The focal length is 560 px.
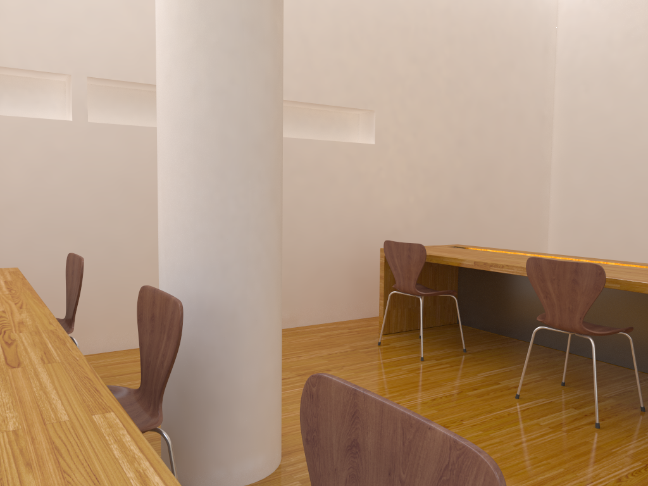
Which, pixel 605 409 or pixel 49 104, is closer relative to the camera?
pixel 605 409

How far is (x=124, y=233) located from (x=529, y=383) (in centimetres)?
248

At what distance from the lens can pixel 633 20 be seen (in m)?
4.89

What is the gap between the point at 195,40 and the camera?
172 centimetres

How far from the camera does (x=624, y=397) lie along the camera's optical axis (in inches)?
108

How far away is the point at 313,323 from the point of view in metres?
4.23

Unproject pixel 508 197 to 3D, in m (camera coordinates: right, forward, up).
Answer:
(1.75, 5.31, 0.43)

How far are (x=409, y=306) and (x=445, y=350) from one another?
1.83ft

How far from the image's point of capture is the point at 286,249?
4057mm

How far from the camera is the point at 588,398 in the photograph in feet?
8.92

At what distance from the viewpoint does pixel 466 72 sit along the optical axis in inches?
193

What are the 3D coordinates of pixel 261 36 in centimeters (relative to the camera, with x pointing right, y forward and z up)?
(-20, 178, 66)

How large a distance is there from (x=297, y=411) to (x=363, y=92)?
2.67 metres

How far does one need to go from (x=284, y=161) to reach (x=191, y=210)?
228 centimetres

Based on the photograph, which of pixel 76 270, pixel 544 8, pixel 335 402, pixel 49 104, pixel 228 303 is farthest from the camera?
pixel 544 8

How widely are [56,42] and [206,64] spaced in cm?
193

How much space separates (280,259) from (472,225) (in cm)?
347

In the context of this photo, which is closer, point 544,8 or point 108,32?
point 108,32

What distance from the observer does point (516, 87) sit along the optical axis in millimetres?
5258

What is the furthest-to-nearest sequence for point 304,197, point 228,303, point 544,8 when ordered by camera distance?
1. point 544,8
2. point 304,197
3. point 228,303

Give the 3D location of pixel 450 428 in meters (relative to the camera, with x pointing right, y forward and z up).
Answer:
(0.53, 2.34, -0.77)

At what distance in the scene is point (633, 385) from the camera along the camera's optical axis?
9.55 feet
